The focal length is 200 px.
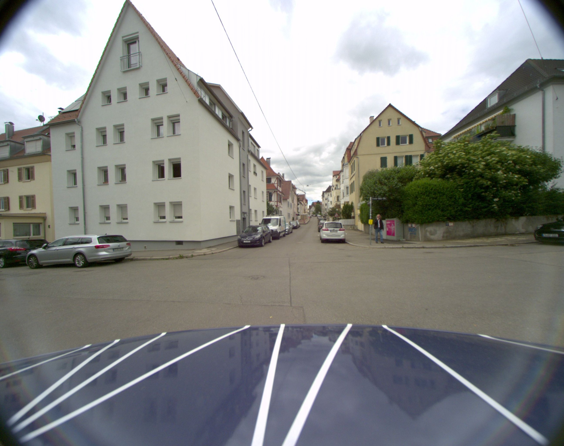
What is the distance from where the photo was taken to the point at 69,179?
50.2ft

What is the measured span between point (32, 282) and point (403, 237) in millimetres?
18116

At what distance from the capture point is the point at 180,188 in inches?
501

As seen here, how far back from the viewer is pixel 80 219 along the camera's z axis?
14930 millimetres

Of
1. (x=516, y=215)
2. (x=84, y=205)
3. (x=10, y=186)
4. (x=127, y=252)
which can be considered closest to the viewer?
(x=127, y=252)

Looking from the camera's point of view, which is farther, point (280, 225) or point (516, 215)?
point (280, 225)

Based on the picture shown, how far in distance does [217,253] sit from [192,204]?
11.9 ft

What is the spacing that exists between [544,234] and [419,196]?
4.88m

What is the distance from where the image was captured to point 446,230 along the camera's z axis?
11.3 m

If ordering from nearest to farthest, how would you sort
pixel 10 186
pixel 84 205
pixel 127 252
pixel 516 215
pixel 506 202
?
pixel 127 252, pixel 506 202, pixel 516 215, pixel 84 205, pixel 10 186

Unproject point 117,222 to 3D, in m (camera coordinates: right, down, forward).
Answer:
(-11.91, -0.19, 14.21)

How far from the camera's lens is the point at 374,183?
13.9 meters

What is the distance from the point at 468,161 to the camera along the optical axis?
1100 cm

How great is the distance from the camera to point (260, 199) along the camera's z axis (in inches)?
1007

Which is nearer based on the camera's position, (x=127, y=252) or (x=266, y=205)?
(x=127, y=252)

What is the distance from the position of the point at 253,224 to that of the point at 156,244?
10521 millimetres

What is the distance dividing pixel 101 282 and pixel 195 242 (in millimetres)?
6071

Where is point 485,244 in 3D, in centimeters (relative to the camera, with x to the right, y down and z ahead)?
(970, 93, 950)

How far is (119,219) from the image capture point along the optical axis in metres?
14.3

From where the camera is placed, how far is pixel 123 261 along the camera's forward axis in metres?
10.3

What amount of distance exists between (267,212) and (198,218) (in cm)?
1676

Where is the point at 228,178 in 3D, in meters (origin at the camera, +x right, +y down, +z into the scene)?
(-4.55, -3.87, 16.56)

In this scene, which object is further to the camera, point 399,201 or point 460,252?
point 399,201
